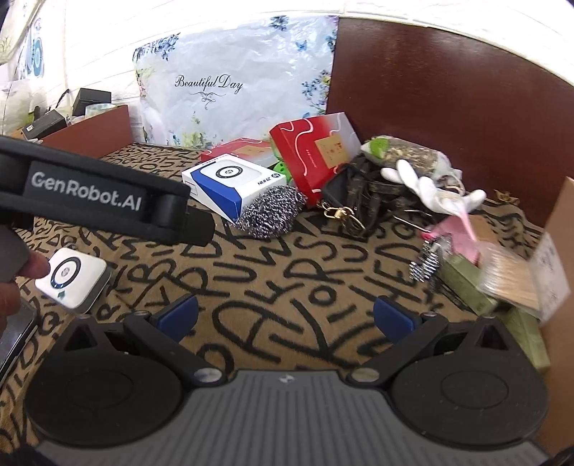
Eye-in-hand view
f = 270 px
depth at the spot at (305,226): 28.3 cm
the spot at (234,177) behind the spot at (343,347) (depth): 12.7 cm
dist the spot at (234,177) to the spot at (423,173): 22.3 cm
depth at the spot at (323,27): 29.6 cm
depth at the spot at (423,173): 28.5 cm
